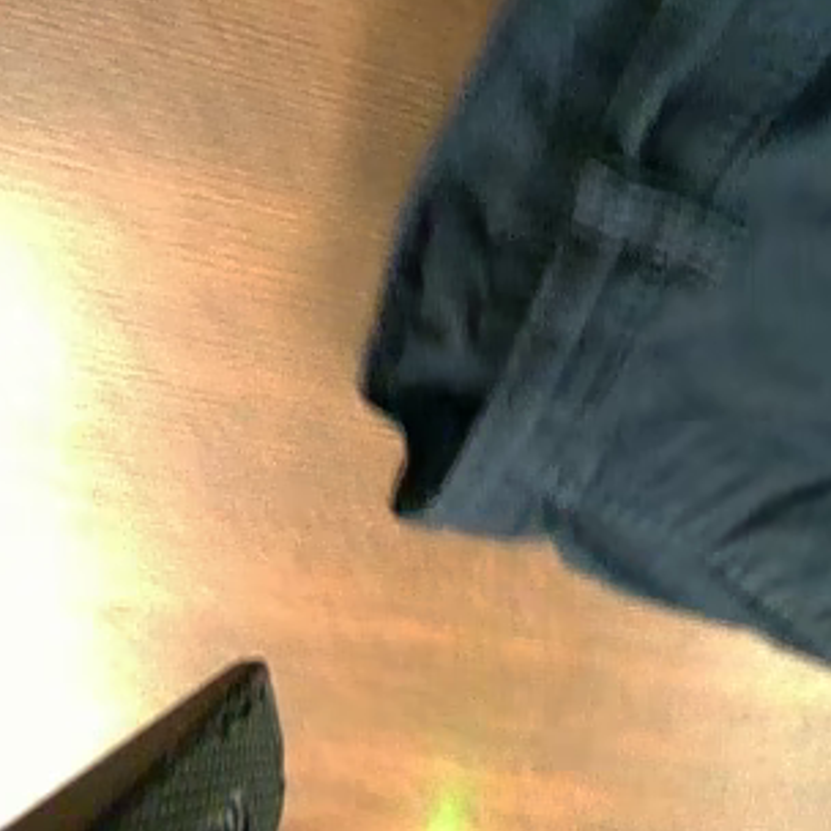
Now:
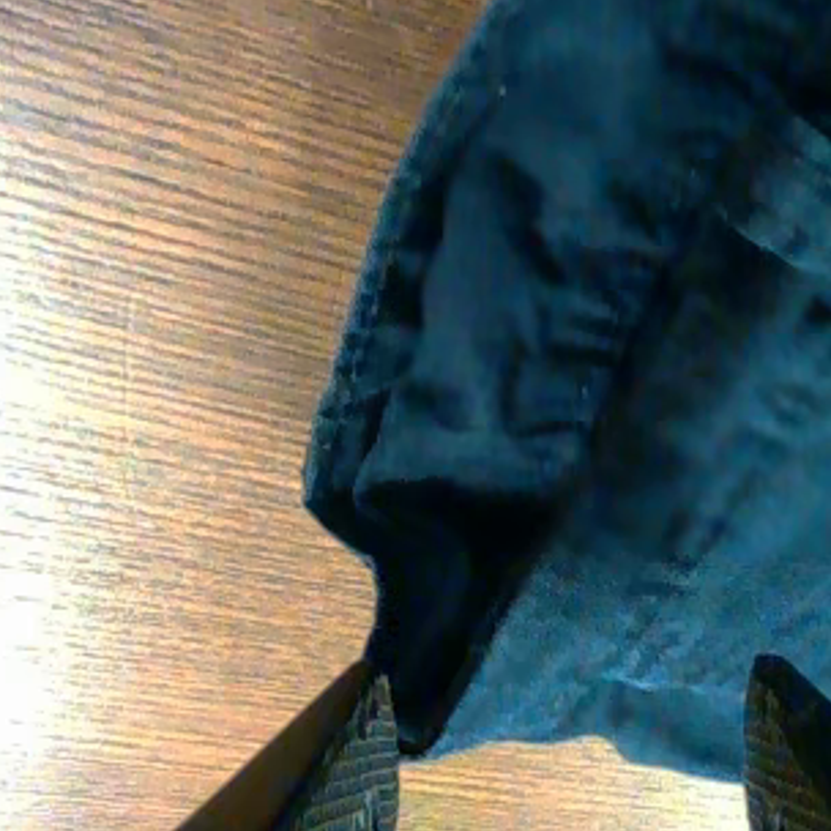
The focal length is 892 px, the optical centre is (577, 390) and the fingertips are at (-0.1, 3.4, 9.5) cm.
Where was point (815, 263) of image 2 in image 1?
[615, 233]
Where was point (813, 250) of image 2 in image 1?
[610, 225]
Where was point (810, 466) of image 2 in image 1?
[650, 357]
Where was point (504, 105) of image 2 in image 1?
[459, 161]
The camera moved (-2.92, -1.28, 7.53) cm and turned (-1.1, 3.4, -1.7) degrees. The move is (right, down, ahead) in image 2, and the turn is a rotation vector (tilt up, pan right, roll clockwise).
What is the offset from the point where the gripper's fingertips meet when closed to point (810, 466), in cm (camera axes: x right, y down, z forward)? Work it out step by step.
Same point in image 1: (650, 357)
Lens distortion: small
Corrected for the turn = (650, 357) rotated by (1.1, -3.4, 1.7) degrees = (598, 341)
Shift in x = 598 - 810 = -212 px
Pixels from centre = 598 - 577 = 21 px
Depth = (focal length * move right - pixels from centre * move ahead) / shift = (892 * (-2.92) - 21 * 7.53) / (-212) = (-2604.64 - 158.13) / (-212) = -2762.77 / (-212) = 13.0 cm
Right of the camera = (x - centre x) * depth / focal length = (810 - 577) * 13.0 / 892 = 3.4 cm
Down from the camera = (y - centre y) * depth / focal length = (466 - 390) * 13.0 / 892 = 1.1 cm
From the fingertips = (right, down, depth) - fingertips = (3.4, 1.1, 13.0) - (-0.1, 3.4, 9.5) = (3.5, -2.3, 3.5) cm
Is that point where the fingertips would close? no
